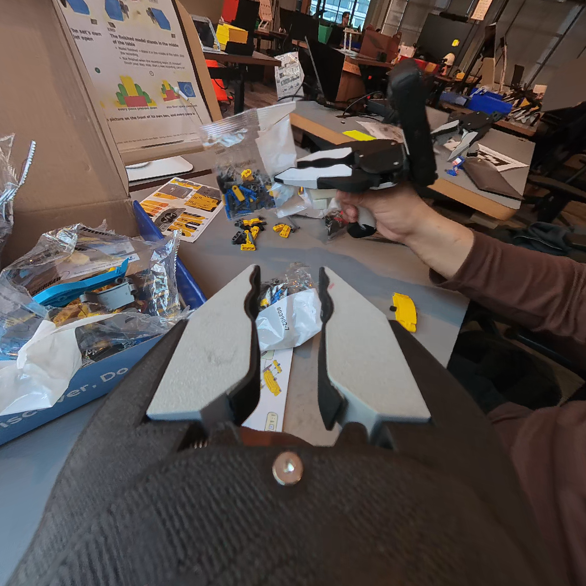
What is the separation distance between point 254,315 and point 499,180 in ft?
2.84

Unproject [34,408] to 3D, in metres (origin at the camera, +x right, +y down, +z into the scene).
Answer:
(-0.164, 0.074, 0.159)

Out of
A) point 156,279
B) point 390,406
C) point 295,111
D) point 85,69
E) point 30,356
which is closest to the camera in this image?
point 390,406

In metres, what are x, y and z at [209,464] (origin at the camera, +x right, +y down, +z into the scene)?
(-0.017, 0.034, 0.050)

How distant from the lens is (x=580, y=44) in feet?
15.07

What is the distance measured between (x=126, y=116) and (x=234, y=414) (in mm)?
520

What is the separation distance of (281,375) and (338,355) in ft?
0.70

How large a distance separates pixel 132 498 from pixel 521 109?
368.6 cm

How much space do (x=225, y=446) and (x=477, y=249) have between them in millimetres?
393

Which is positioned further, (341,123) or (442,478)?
(341,123)

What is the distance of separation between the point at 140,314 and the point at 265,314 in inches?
5.29

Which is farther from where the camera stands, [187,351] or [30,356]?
[30,356]

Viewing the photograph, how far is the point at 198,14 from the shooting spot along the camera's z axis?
1.51 m

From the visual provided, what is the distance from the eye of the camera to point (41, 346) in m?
0.13

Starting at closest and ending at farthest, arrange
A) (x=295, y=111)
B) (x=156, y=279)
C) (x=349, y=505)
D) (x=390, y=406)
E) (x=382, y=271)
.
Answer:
(x=349, y=505) < (x=390, y=406) < (x=156, y=279) < (x=382, y=271) < (x=295, y=111)

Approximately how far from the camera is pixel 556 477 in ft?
0.76

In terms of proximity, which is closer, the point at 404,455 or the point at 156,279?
the point at 404,455

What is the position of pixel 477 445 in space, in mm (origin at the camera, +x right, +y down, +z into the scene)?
(42, 34, 58)

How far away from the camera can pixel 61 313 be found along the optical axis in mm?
235

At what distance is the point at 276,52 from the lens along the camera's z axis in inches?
172.37

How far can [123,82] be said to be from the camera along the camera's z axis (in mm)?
392

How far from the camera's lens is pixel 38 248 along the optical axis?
0.17 metres

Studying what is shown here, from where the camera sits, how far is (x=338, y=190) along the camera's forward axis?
32.3cm
